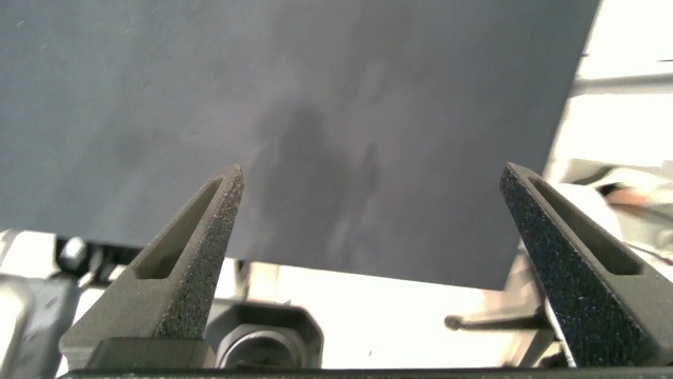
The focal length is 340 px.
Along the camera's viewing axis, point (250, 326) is 40.4 cm out.
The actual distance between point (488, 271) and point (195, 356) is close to 40.6 cm.
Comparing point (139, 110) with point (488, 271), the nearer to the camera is point (139, 110).
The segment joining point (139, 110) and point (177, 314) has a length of 29.4 cm.
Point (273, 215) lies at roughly 35.1 cm from the camera.
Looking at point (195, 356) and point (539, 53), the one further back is point (539, 53).
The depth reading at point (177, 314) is 7.2 cm.
